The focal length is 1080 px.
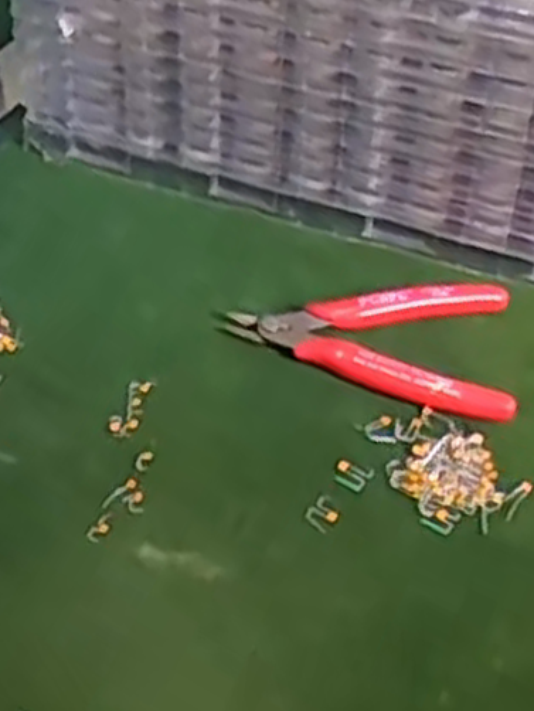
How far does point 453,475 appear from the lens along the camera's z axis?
1.380 feet

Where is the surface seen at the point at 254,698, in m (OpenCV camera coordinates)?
(-0.004, 0.108, 0.354)

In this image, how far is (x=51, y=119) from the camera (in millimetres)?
564

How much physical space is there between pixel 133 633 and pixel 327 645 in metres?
0.065

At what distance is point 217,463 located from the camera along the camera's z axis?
426 mm

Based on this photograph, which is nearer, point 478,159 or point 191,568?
point 191,568

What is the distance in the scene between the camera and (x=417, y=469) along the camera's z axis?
1.392 ft

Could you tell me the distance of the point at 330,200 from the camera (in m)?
0.528

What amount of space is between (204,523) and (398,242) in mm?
189

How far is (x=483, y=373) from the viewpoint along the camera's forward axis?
47.7cm

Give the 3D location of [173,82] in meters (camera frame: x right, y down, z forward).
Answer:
(-0.046, -0.135, 0.526)

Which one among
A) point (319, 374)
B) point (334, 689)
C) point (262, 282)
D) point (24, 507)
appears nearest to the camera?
point (334, 689)

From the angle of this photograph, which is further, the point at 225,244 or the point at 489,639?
the point at 225,244

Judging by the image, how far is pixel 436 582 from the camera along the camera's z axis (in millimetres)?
386

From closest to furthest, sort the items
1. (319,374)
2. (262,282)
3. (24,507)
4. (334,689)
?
(334,689), (24,507), (319,374), (262,282)

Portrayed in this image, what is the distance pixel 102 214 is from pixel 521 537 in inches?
10.40

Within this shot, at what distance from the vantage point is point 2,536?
39.7 cm

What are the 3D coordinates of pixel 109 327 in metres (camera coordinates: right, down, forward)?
(-0.069, -0.012, 0.476)

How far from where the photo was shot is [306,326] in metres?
0.472

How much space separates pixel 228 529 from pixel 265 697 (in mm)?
68

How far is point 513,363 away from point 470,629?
0.142 metres

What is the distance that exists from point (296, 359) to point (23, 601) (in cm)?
15.2

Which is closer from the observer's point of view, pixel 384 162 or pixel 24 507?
pixel 24 507
